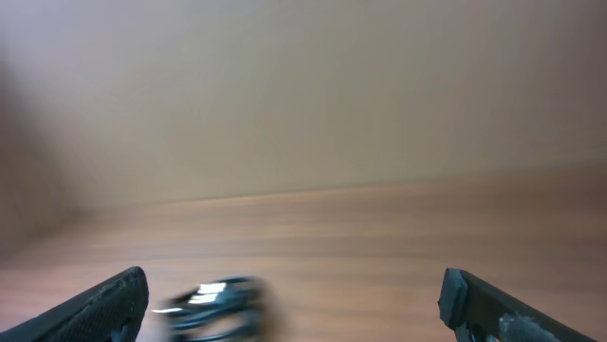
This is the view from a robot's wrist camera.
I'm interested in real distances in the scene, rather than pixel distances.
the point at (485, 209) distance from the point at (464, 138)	158 millimeters
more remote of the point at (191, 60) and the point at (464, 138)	the point at (191, 60)
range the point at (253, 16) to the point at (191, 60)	173 millimeters
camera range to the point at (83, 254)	667 millimeters
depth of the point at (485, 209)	447 millimeters
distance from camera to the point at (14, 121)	854 millimeters
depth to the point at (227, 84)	648 millimeters
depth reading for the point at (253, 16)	575 millimeters
